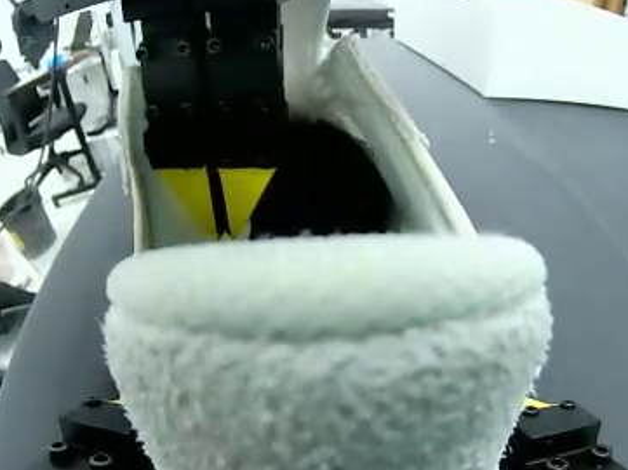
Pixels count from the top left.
depth to the shoe at [327, 401] = 4.1cm
farther object (the surface at [536, 194] | the surface at [581, 401]) = the surface at [536, 194]
more distant: the surface at [597, 4] or the surface at [538, 96] = the surface at [597, 4]
the shoe at [327, 401] to the surface at [133, 183] straight line = 10.9cm
the surface at [223, 319] vs the surface at [334, 79] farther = the surface at [334, 79]
